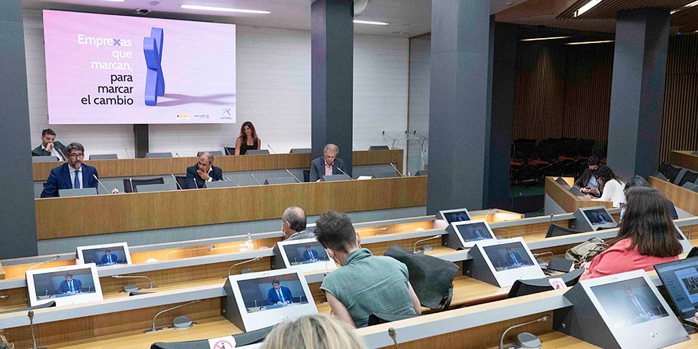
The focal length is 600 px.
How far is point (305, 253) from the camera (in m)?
3.90
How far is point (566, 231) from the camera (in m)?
5.09
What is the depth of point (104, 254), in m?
4.00
